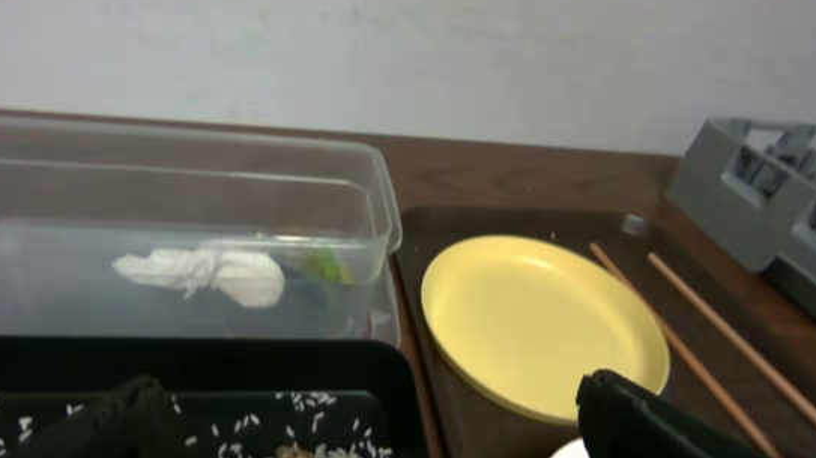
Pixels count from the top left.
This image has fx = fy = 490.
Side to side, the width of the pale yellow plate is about 182 mm.
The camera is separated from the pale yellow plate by 389 mm.
